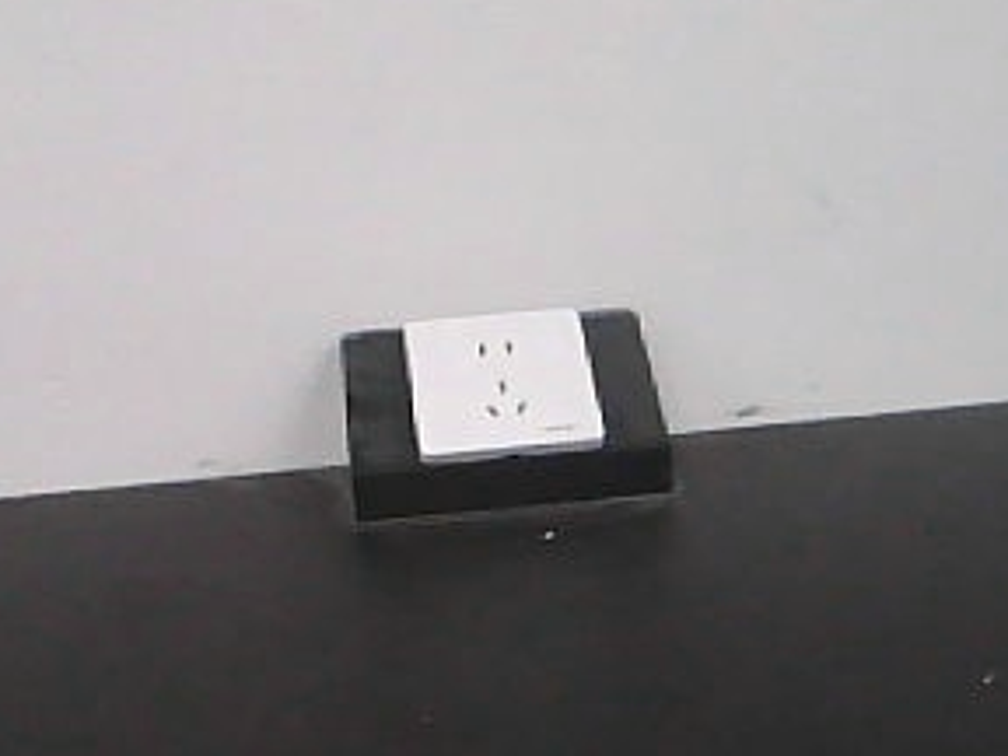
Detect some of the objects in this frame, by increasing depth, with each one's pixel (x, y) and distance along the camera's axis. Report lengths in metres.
black outlet box: [390, 477], 0.776 m
white power outlet: [481, 386], 0.804 m

